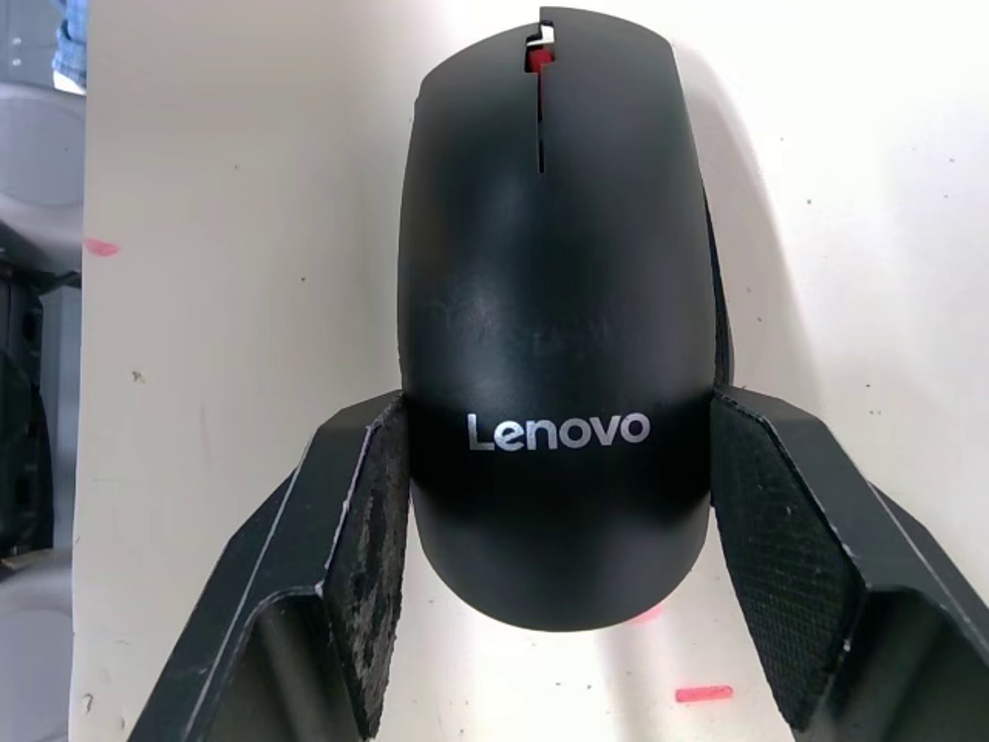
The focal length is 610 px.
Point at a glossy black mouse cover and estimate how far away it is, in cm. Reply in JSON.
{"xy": [558, 286], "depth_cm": 8.8}
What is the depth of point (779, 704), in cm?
7.0
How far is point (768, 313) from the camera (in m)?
0.13
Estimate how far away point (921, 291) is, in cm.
12.9
